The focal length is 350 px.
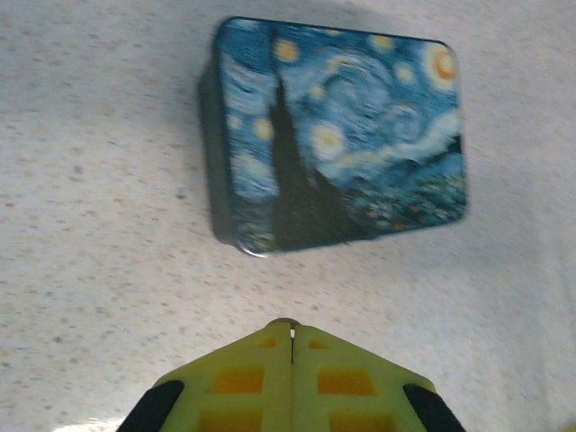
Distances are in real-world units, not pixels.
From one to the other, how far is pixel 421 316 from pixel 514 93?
27.2 centimetres

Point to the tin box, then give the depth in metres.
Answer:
(342, 135), 0.208 metres

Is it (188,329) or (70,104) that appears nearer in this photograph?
(70,104)

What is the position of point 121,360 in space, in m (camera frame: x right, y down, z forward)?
(-0.109, 0.094, 0.226)

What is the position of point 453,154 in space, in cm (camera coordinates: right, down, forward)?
(11.6, -4.3, 24.4)

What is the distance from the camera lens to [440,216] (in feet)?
0.78

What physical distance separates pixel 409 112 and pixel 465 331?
24.4 cm

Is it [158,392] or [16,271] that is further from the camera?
[16,271]

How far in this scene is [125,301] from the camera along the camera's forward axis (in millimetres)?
228

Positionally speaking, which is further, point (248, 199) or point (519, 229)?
point (519, 229)

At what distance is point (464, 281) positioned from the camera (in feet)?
1.16

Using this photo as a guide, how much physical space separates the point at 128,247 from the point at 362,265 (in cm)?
18.6

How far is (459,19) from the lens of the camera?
355mm

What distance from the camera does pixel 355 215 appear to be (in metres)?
0.21

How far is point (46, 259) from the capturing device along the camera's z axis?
0.691 feet

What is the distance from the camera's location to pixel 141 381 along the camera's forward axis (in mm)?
231

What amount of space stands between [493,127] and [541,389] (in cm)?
30.5

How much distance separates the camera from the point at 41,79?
21.1cm
